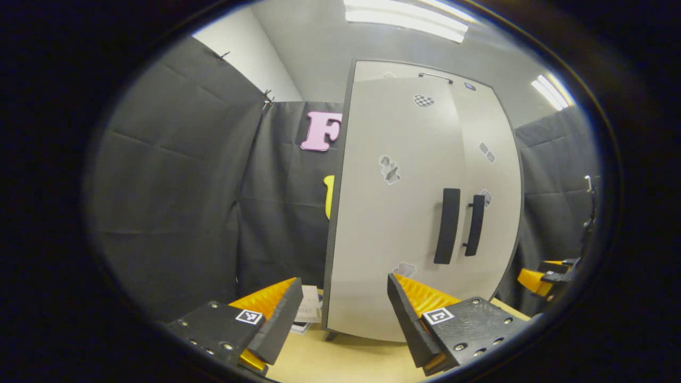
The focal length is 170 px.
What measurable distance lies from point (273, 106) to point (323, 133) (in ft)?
1.78

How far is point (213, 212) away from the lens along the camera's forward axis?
726 mm

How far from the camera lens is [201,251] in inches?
23.83

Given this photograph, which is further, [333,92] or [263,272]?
[333,92]

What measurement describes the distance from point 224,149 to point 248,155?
0.24 meters

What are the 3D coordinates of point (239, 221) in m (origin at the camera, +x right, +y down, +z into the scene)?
(-0.648, 0.202, 0.928)

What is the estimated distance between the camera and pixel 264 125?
1.08 meters

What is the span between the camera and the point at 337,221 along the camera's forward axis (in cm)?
36.1

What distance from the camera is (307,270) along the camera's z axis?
36.22 inches

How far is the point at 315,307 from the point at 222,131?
3.727 ft

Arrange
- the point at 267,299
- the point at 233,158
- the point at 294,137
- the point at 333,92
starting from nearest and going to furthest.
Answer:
the point at 267,299, the point at 233,158, the point at 294,137, the point at 333,92

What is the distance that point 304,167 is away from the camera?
1040 mm

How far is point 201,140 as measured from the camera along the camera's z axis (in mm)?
603

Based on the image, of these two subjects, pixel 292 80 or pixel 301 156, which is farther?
pixel 292 80

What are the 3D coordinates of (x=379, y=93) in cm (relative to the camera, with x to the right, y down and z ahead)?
(10.1, -29.9, 36.6)

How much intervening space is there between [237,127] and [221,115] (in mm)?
179

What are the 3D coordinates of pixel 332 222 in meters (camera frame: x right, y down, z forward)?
(-0.018, 0.072, 0.364)

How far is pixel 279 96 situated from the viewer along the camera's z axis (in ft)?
5.29

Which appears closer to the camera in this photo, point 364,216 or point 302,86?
point 364,216

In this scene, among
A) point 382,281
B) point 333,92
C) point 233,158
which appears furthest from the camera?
point 333,92

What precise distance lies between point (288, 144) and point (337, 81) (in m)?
1.69

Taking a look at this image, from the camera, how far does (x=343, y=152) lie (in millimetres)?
381

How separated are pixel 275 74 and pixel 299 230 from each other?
1.95 metres
